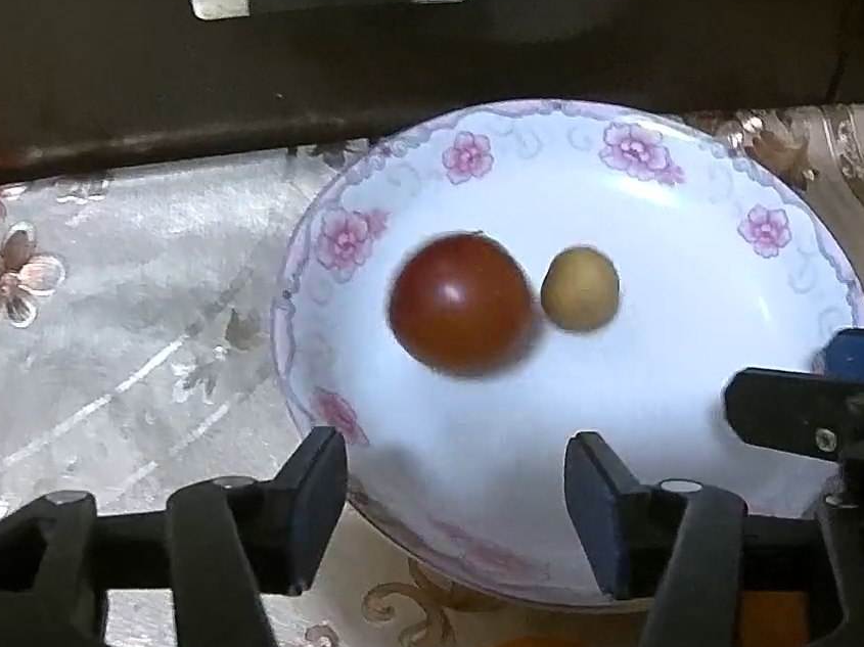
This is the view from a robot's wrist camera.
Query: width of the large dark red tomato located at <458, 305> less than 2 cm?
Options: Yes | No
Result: No
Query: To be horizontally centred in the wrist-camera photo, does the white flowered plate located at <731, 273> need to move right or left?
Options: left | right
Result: left
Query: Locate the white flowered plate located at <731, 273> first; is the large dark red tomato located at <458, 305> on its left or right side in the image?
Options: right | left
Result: left
